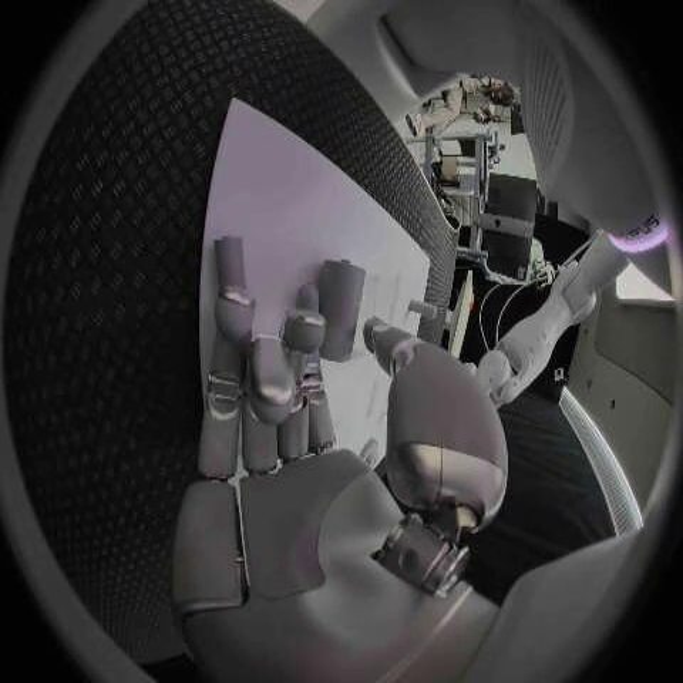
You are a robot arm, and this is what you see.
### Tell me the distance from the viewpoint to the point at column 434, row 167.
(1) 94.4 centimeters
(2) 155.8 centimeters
(1)

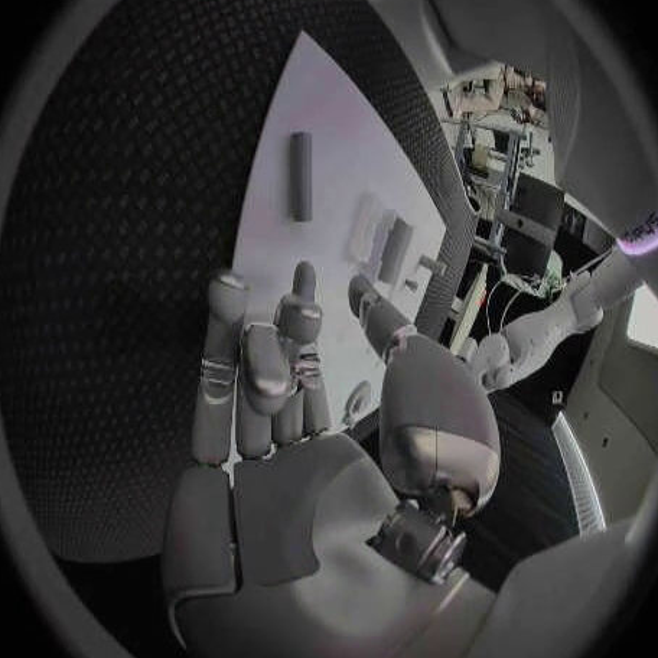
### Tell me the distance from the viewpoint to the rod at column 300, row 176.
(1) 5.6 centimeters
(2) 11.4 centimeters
(2)

